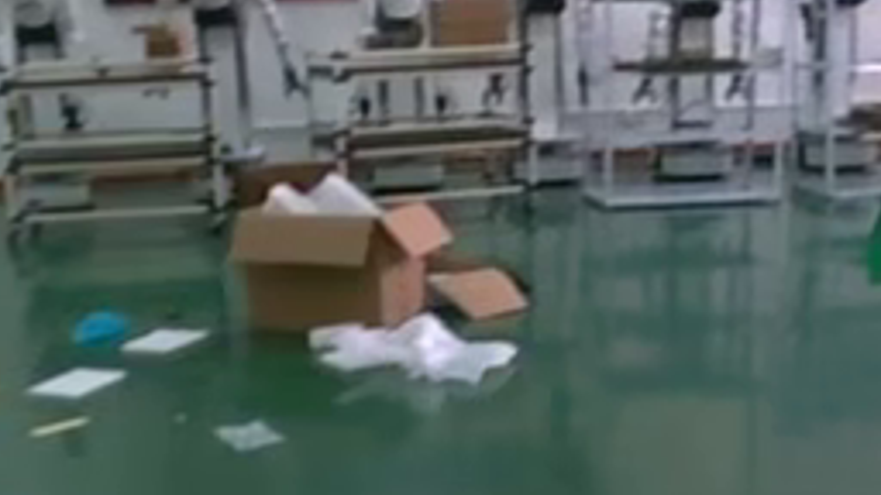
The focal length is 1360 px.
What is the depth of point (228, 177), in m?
7.20
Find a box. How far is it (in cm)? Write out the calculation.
Location: (314, 269)
Opposite edges: (243, 273), (425, 265)
Size in pixels = √((425 − 243)² + (273 − 265)²) = 182 px
Actual size ≈ 62.5 cm
Depth = focal length × actual size / size in pixels = 1360 × 62.5 / 182 = 467.0 cm
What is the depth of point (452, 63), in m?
7.20
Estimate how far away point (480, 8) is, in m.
7.43
